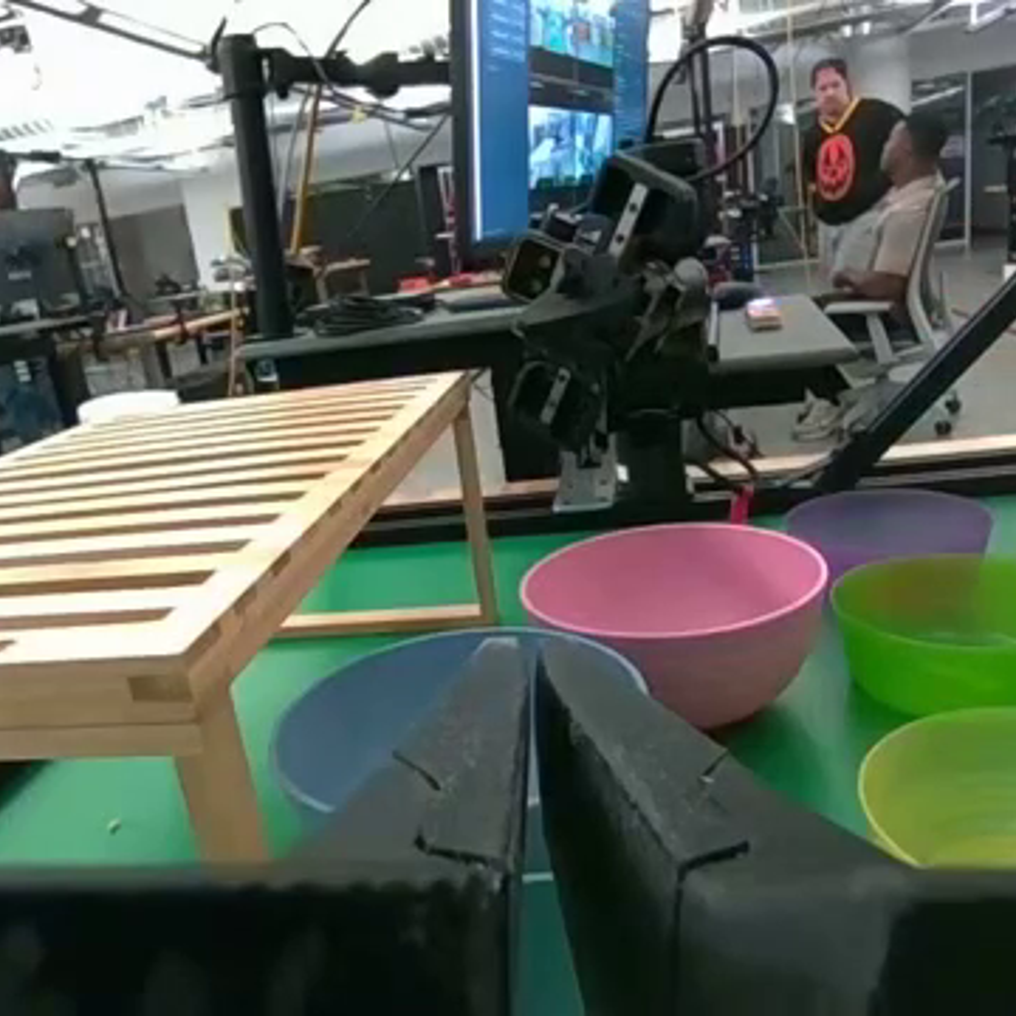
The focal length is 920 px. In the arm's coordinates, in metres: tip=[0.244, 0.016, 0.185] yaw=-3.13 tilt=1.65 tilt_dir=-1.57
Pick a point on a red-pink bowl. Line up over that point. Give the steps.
Red-pink bowl: at (692, 594)
Spot straight below the gripper: (558, 909)
Gap right in the image ≈ 0.110 m
Gap up in the image ≈ 0.399 m
Image right, in the arm's axes = (cos(yaw), sin(yaw)) = (cos(-3.13), sin(-3.13)) = (-1.000, -0.012)
Image up, in the arm's axes = (-sin(yaw), cos(yaw)) = (0.012, -1.000)
Move = gap right · image right + gap up · image up = 0.110 · (-1.000, -0.012) + 0.399 · (0.012, -1.000) = (-0.105, -0.400) m
Target = tip + move = (0.244, 0.016) + (-0.105, -0.400) = (0.139, -0.384) m
Length of the move = √((-0.105)² + (-0.400)²) = 0.414 m
Lined up before moving (within 0.02 m)? 0.414 ≥ 0.02, so no
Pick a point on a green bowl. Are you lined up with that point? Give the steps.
Green bowl: at (975, 661)
Spot straight below the gripper: (558, 909)
Gap right in the image ≈ 0.202 m
Gap up in the image ≈ 0.269 m
Image right, in the arm's axes = (cos(yaw), sin(yaw)) = (cos(-3.13), sin(-3.13)) = (-1.000, -0.012)
Image up, in the arm's axes = (-sin(yaw), cos(yaw)) = (0.012, -1.000)
Move = gap right · image right + gap up · image up = 0.202 · (-1.000, -0.012) + 0.269 · (0.012, -1.000) = (-0.199, -0.271) m
Target = tip + move = (0.244, 0.016) + (-0.199, -0.271) = (0.045, -0.255) m
Length of the move = √((-0.199)² + (-0.271)²) = 0.336 m
Lined up (within 0.02 m)? 0.336 ≥ 0.02, so no
